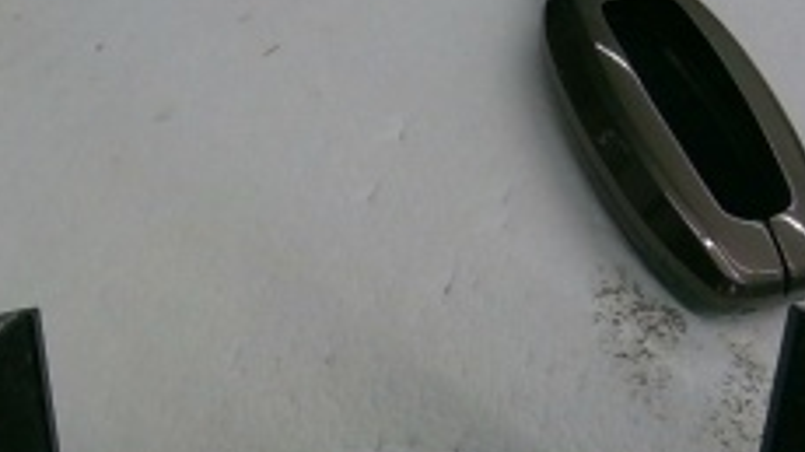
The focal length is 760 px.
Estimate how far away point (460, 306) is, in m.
0.148
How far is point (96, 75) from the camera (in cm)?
18.7
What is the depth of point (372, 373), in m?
0.142
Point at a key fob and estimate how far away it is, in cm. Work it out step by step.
Position in the image: (691, 134)
Edges: (575, 131), (740, 48)
Size in the image = √((740 - 575)² + (131 - 48)²) = 185 px
True size ≈ 3.9 cm
Depth = focal length · true size / size in the image = 760 · 3.9 / 185 = 16.0 cm
